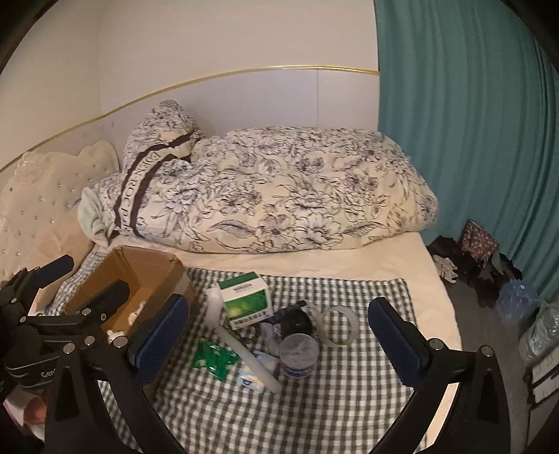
Prompt: Judging by depth only, is the green packet located at column 212, row 357 nearer to the viewer than the white tube located at column 214, row 307? Reply YES or NO.
Response: YES.

Prompt: At what distance from the camera does the point at column 415, row 104 appear in cm? Tell me briefly.
Response: About 87 centimetres from the camera.

Prompt: Need the farther of the small jar located at column 299, row 354 and the long white stick located at column 246, row 356 from the camera. Tell me briefly.
Response: The long white stick is further away.

Prompt: Could you tell me how far apart the green-and-white carton located at column 246, row 300 and the white tube located at column 214, row 307 really are in cm? Tell me briefly.
Response: That's roughly 10 centimetres.

Prompt: Tell me the distance between the small jar located at column 299, row 354 and the open cardboard box located at column 153, row 265. Use cm. Tell me briefly.
Response: Approximately 37 centimetres.

Prompt: Say which is nearer to the lens: the open cardboard box located at column 153, row 265 or the point at column 153, row 362. Tell me briefly.
Response: The point at column 153, row 362, it seems.

Prompt: Is the green-and-white carton located at column 246, row 300 more remote from the camera than the point at column 190, row 273? Reply YES or NO.
Response: NO.

Prompt: What is the depth value of the point at column 227, row 109 in cm? Tell me briefly.
Response: The depth is 108 centimetres.

